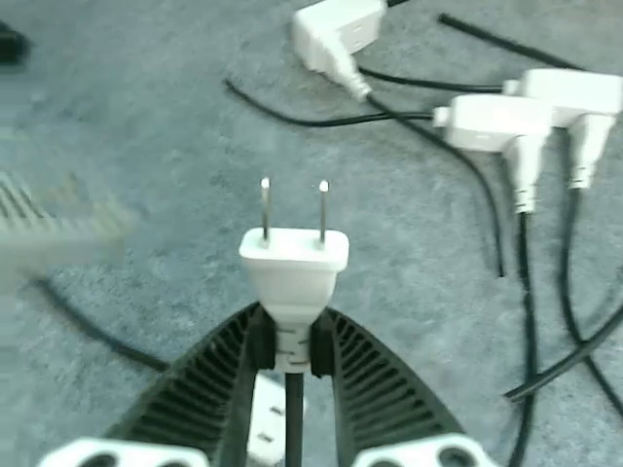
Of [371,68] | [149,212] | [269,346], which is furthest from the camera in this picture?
[371,68]

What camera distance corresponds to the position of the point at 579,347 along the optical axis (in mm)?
211

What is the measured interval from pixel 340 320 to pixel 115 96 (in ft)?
0.714

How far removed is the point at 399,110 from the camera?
256 millimetres

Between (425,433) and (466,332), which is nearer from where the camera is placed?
(425,433)

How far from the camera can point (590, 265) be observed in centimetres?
22.5

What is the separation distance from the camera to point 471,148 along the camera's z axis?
9.30 inches

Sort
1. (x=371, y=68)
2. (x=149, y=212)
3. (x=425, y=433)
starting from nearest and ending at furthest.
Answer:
(x=425, y=433) < (x=149, y=212) < (x=371, y=68)

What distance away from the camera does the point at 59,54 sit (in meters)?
0.273

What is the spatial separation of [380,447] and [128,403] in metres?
0.170

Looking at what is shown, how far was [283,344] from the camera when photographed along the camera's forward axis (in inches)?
4.84

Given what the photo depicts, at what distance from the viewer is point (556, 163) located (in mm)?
243

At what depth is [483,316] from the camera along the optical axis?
21.7 centimetres

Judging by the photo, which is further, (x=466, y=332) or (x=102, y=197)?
(x=102, y=197)

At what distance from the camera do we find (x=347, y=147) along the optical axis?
248 mm

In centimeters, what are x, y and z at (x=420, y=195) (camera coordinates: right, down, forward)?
(5.3, -2.1, 23.9)

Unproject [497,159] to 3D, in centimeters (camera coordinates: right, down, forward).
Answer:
(9.6, -4.2, 24.3)

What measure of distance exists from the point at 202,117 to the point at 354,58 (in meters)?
0.098

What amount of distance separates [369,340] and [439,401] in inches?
1.02

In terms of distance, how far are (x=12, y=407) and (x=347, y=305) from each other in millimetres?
167

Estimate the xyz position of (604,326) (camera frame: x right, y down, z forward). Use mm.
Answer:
(136, 45, 213)

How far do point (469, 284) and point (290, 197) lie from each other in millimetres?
104

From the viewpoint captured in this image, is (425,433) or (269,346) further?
(269,346)
